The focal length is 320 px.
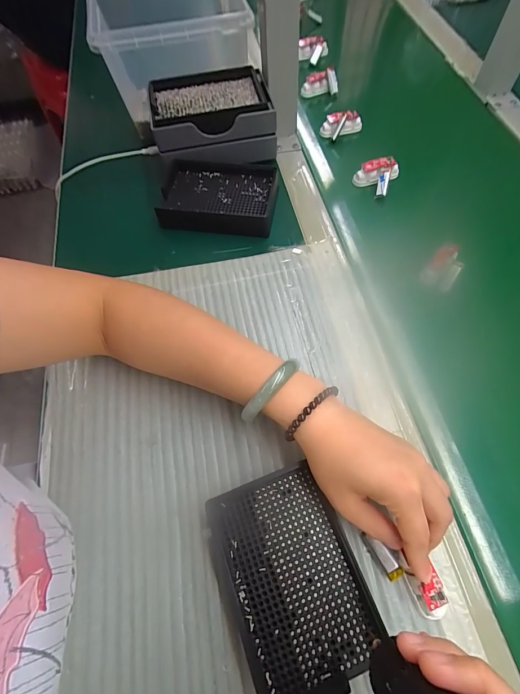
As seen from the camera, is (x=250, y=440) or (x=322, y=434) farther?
(x=250, y=440)

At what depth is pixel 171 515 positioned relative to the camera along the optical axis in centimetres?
26.3

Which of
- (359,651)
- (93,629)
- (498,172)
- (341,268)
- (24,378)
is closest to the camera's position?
(359,651)

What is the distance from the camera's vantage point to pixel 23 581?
0.541 ft

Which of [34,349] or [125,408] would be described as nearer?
[34,349]

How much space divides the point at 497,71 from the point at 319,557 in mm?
697

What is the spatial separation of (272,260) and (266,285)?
37 millimetres

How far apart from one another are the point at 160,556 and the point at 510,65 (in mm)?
764

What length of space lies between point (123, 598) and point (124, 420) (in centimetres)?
14.0

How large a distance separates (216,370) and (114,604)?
19.2 cm

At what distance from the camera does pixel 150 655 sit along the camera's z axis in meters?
0.222

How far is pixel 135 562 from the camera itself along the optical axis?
250 millimetres

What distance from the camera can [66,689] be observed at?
0.215 metres

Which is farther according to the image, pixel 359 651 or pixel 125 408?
pixel 125 408

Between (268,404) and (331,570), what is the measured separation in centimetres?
13.0

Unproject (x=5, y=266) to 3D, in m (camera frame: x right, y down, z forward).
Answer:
(-0.180, -0.056, 0.245)

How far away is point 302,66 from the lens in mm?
617

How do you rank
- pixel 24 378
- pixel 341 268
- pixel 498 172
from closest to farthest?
pixel 341 268, pixel 498 172, pixel 24 378

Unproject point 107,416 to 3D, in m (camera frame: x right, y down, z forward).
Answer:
(-0.144, 0.068, 0.311)

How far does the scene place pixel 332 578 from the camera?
8.69 inches

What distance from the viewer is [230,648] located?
0.217 metres

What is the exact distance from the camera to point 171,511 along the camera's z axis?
0.264 meters

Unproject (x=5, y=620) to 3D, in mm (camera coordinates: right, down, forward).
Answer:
(-121, 132, 153)
